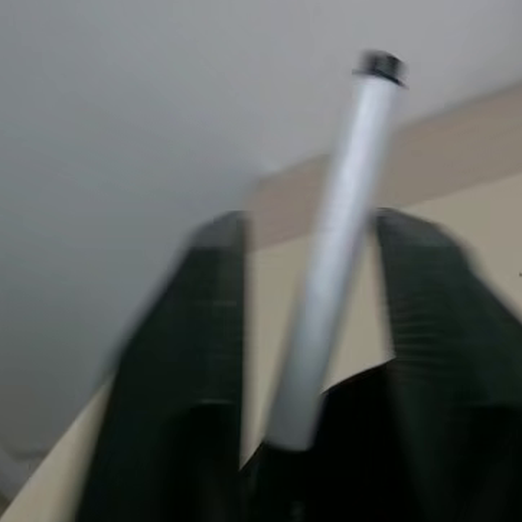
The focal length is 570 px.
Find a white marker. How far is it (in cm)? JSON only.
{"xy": [354, 163], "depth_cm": 10.5}
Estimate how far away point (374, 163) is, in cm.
10.6
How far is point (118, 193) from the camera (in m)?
0.860
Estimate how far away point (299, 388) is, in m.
0.099
